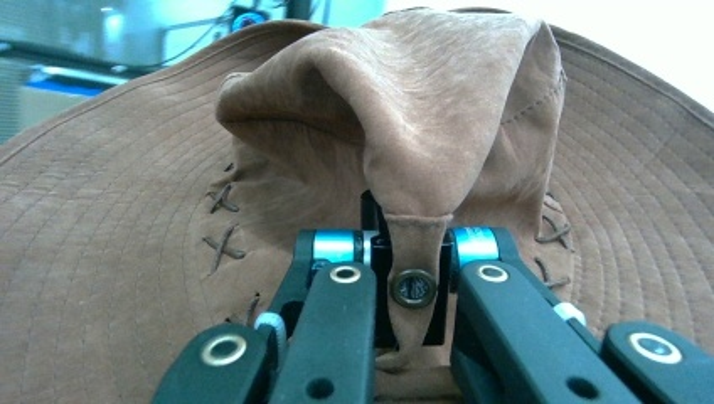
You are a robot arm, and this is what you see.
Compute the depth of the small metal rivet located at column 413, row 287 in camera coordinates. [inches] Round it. ~3 in
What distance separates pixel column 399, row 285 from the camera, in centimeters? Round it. ~8 cm
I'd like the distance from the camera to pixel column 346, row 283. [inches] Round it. ~3 in
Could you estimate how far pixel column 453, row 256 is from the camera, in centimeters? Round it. ~9 cm
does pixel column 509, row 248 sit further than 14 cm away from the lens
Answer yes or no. no
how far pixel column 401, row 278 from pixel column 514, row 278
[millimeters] ~24 mm
